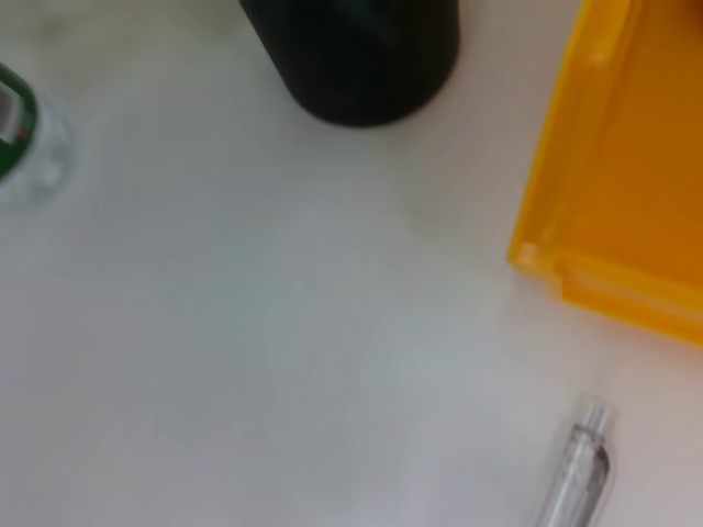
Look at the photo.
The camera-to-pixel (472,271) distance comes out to twenty-seven centimetres.
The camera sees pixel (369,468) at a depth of twenty-five centimetres.
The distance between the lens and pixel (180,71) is thirty-two centimetres.
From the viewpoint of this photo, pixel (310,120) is thirty centimetres away.
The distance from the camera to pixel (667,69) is twenty-seven centimetres.
